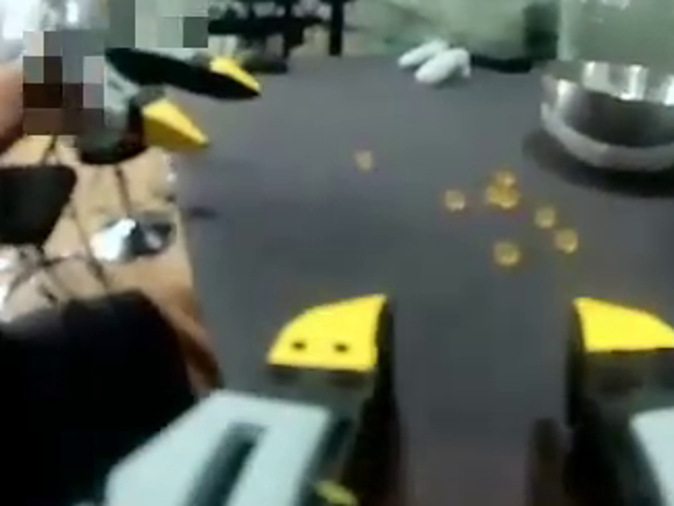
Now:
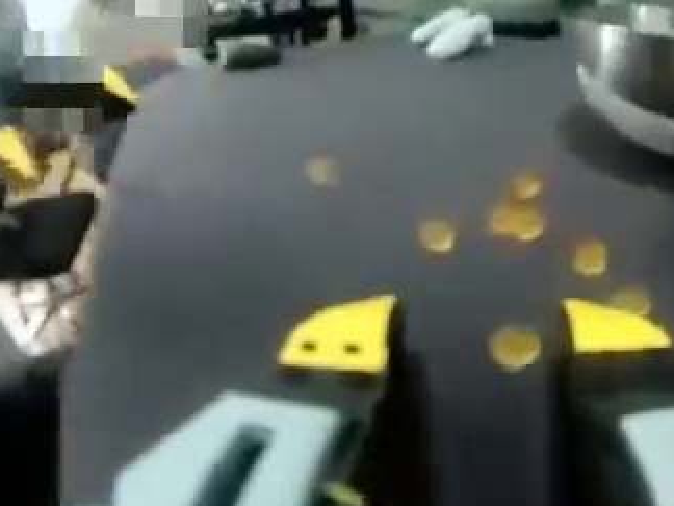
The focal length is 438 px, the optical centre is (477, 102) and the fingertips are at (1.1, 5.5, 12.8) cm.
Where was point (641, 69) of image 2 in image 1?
[584, 111]
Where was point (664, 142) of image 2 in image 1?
[594, 158]
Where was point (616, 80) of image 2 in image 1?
[566, 115]
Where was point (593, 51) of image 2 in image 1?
[553, 95]
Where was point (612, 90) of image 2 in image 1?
[563, 122]
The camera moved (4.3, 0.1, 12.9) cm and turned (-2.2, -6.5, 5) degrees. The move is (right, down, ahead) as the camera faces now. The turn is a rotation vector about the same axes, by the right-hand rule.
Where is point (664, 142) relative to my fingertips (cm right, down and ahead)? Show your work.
Match in image 1: (594, 158)
Lens distortion: too large to triangulate
Estimated depth ≈ 23.7 cm
Right of the camera ≈ 10.8 cm
Down from the camera ≈ 2.3 cm
From the fingertips = (right, down, depth) - fingertips = (10.8, 2.3, 23.7) - (1.1, 5.5, 12.8) = (9.7, -3.2, 10.9) cm
Would closing now pinch that exact spot? no
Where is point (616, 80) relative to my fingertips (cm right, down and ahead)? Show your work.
Match in image 1: (566, 115)
Lens distortion: small
With the camera's turn undone = (566, 115) rotated by (2.2, 6.5, -5) degrees = (619, 88)
Disparity in y = 88 - 80 = 8 px, too small to triangulate
Estimated depth ≈ 23.2 cm
Right of the camera ≈ 7.6 cm
Down from the camera ≈ -1.2 cm
From the fingertips = (right, down, depth) - fingertips = (7.6, -1.2, 23.2) - (1.1, 5.5, 12.8) = (6.5, -6.7, 10.4) cm
Would closing now pinch that exact spot? no
